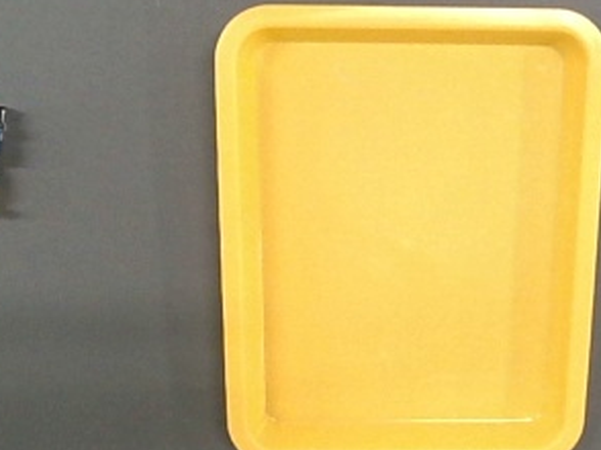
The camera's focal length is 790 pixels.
Question: In this picture, how far from the camera is pixel (95, 399) (meters)? Digits only.
Answer: 0.622

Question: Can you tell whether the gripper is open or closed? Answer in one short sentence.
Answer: No, not enough of the gripper is in view to tell.

Question: Estimate how far from the lens the yellow tray at (409, 238) is. In meters, please. Digits only.
Answer: 0.576

Question: When you look at this picture and think about how far things are from the camera, which would you say is nearer, pixel (289, 397) or pixel (475, 9)?
Answer: pixel (475, 9)

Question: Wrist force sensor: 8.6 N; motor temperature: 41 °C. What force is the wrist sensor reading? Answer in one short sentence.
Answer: The wrist force sensor reads 8.6 N.

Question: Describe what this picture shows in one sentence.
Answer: An empty yellow tray with rounded corners lies on a dark grey surface, with a small part of something dark at the left edge.

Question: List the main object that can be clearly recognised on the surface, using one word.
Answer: Tray

